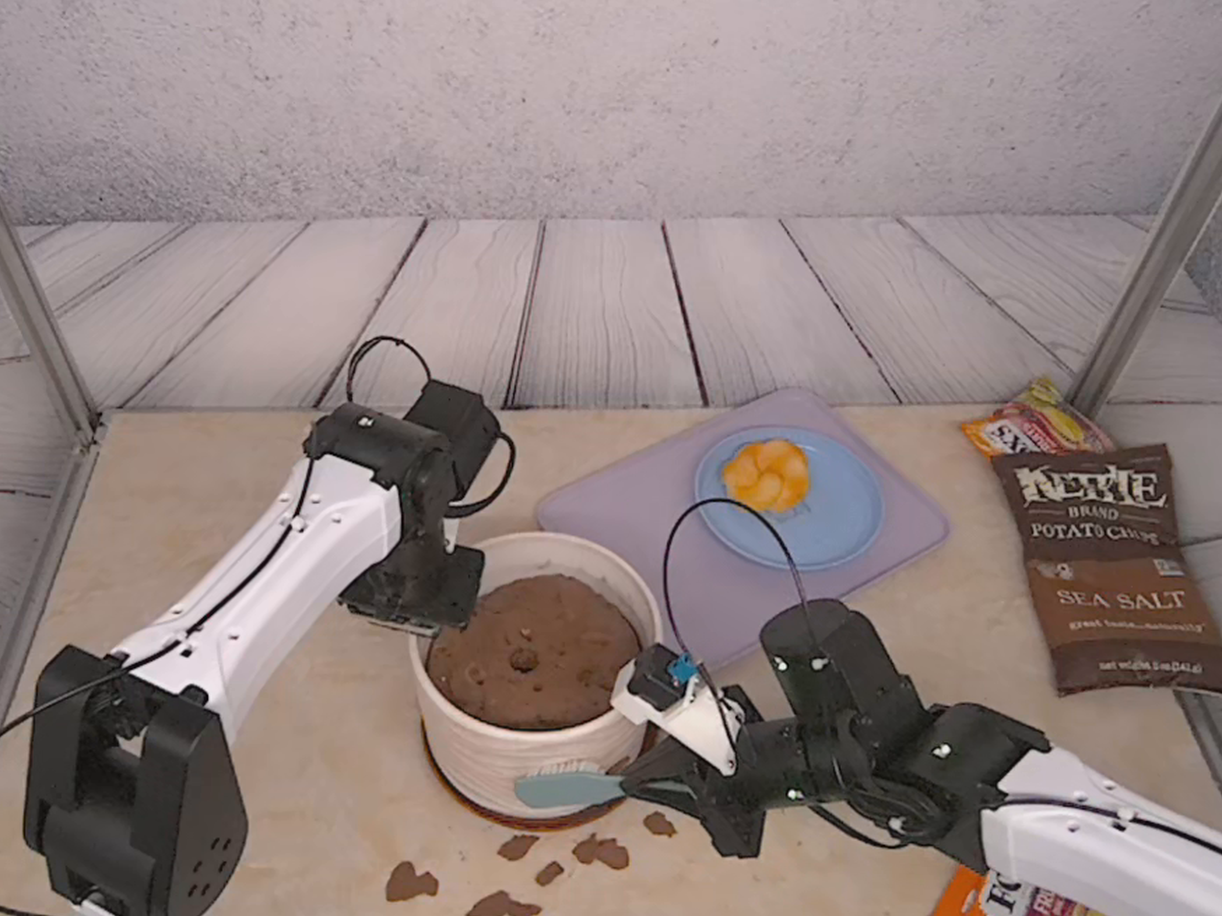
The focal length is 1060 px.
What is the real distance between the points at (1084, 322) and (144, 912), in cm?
112.1
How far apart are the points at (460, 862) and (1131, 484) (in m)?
0.788
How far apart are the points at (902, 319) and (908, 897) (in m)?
0.618
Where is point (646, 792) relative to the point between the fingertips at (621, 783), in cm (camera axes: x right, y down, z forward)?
1.7, 0.2, -1.4
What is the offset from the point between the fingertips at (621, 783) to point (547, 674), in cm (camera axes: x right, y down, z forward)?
-5.2, -6.0, 11.1
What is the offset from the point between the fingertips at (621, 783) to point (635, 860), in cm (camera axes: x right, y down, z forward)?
2.3, 10.0, 12.5
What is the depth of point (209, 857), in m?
0.516
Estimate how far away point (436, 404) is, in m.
0.730
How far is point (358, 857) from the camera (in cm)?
90.0
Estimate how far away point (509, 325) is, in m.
1.177
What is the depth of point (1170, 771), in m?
0.946
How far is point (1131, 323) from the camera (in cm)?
114.2
